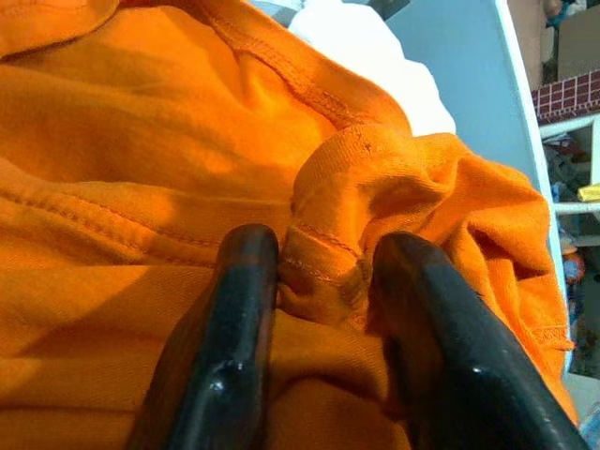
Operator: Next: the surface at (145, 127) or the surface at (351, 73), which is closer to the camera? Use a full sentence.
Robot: Between the surface at (145, 127) and the surface at (351, 73), the one that comes first in depth is the surface at (145, 127).
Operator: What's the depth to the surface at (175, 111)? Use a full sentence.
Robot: The picture puts the surface at (175, 111) at a depth of 0.115 meters.
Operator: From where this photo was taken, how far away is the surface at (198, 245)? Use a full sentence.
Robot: The surface at (198, 245) sits 0.101 meters from the camera.
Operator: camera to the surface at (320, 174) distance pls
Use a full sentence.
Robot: The depth of the surface at (320, 174) is 0.091 meters.
